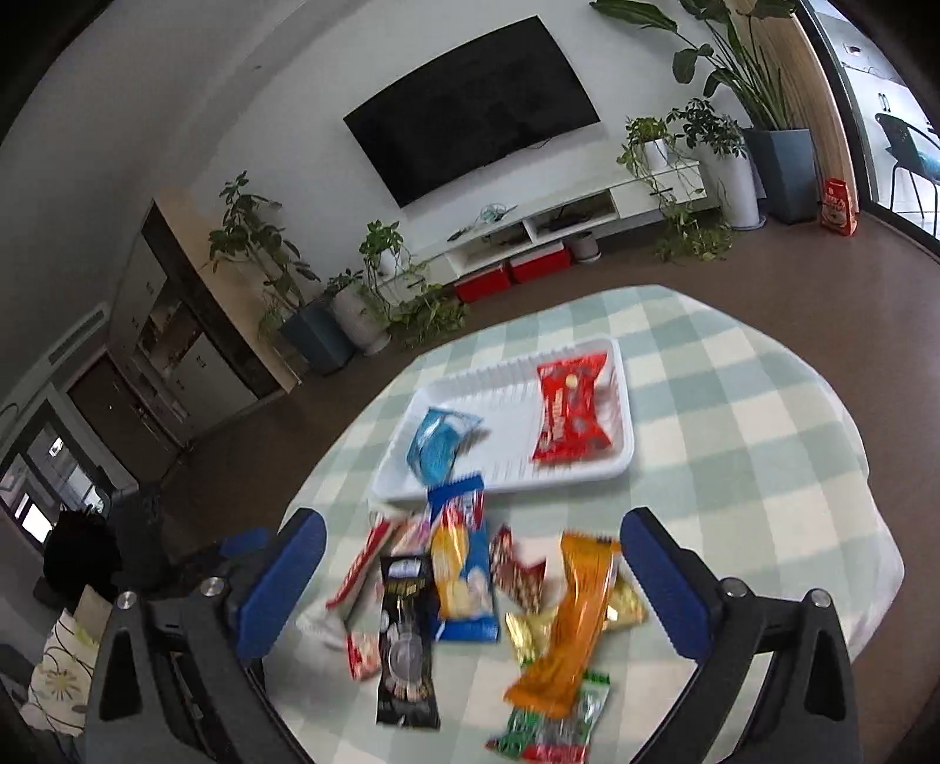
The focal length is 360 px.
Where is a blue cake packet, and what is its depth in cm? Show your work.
Position in the image: (442, 431)
Edges: (418, 477), (457, 412)
Apparent size = sqrt((457 - 418)**2 + (477 - 412)**2) = 76 px
Real size ~ 8.2 cm
Depth = focal length * real size / apparent size = 360 * 8.2 / 76 = 38.8 cm
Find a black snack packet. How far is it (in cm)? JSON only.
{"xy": [406, 690], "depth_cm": 19.1}
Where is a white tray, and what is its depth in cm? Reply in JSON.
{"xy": [504, 394], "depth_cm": 44.4}
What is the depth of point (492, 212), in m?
1.857
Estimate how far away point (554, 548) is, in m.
0.256
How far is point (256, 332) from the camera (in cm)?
262.3
